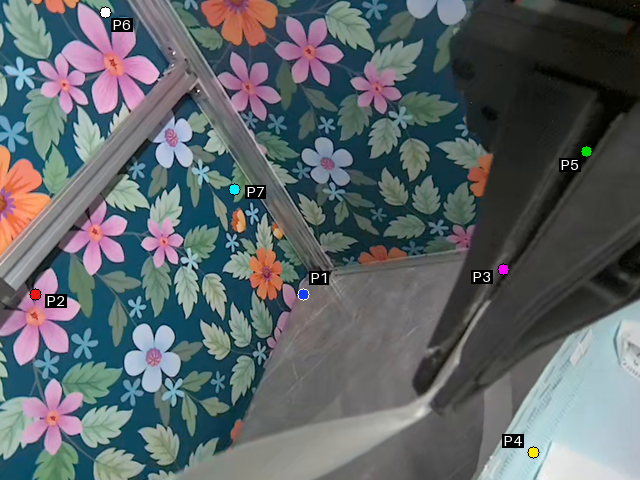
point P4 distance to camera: 0.293 m.
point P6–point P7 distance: 0.301 m.
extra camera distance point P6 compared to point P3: 0.568 m.
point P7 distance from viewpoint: 0.844 m.
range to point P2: 0.552 m.
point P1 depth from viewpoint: 0.923 m.
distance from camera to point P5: 0.121 m.
